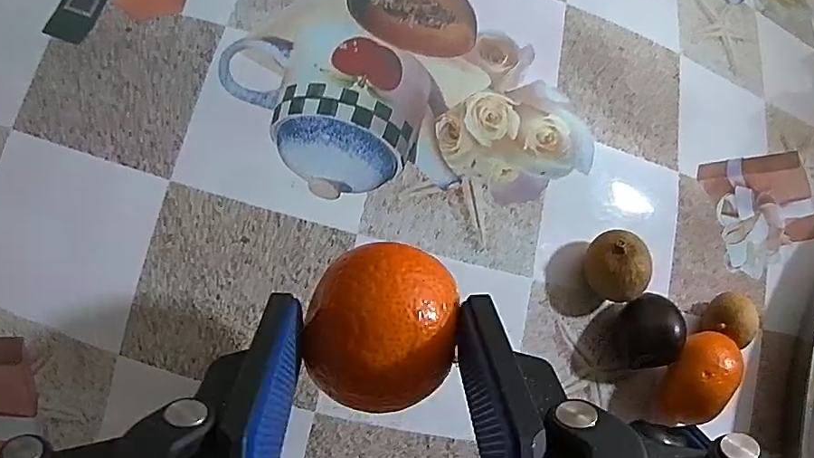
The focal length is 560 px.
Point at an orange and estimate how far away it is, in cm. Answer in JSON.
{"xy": [386, 302], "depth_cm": 11.0}
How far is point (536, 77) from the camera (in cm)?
21.9
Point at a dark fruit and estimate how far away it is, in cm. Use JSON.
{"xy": [647, 336], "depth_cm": 17.4}
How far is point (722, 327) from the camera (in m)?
0.184
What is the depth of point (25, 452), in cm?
6.2
